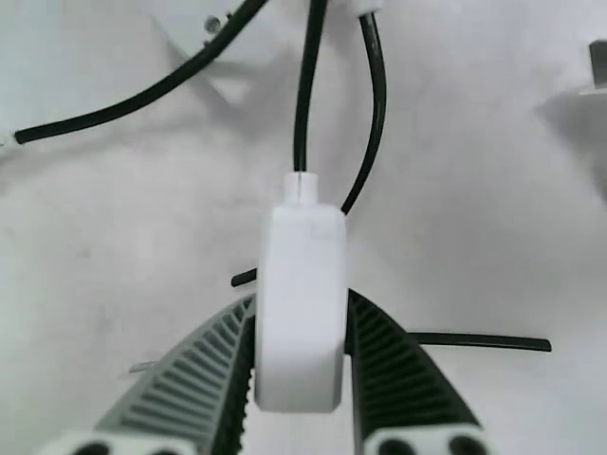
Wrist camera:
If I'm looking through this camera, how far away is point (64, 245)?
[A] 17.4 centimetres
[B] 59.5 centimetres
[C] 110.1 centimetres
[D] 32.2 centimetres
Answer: [A] 17.4 centimetres
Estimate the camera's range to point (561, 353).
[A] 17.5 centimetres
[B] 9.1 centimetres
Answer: [A] 17.5 centimetres
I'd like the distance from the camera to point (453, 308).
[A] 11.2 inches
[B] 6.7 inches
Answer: [B] 6.7 inches
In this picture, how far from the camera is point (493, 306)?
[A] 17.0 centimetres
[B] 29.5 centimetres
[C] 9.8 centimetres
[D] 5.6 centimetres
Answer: [A] 17.0 centimetres
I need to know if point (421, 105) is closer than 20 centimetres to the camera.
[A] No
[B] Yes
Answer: [B] Yes
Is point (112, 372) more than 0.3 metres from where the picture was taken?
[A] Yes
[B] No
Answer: [B] No
